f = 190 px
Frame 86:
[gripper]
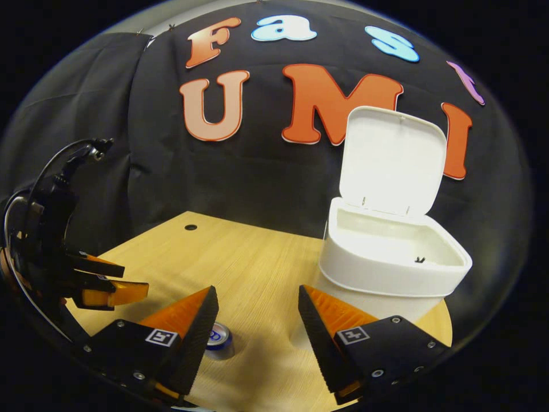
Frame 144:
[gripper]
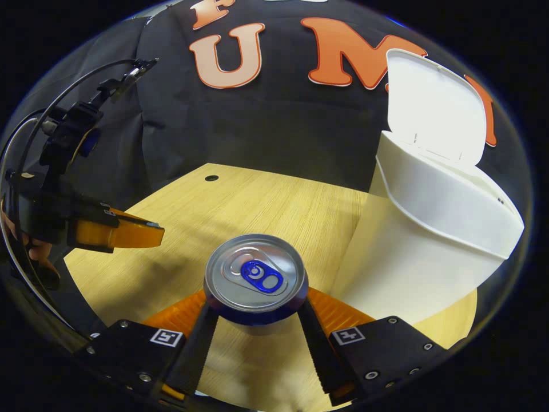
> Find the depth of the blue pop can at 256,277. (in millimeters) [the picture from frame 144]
99 millimetres.
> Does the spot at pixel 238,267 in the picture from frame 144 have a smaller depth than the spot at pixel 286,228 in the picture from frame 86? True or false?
True.
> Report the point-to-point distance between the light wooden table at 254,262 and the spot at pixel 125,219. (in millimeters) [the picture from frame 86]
631 millimetres.
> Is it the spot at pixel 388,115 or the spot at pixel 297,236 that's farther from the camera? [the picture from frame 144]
The spot at pixel 297,236.
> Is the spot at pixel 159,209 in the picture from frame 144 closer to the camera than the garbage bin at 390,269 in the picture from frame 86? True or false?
False.
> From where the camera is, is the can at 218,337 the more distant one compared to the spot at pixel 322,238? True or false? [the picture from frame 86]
False.
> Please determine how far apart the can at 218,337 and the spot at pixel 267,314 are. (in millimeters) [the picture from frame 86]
156 millimetres.
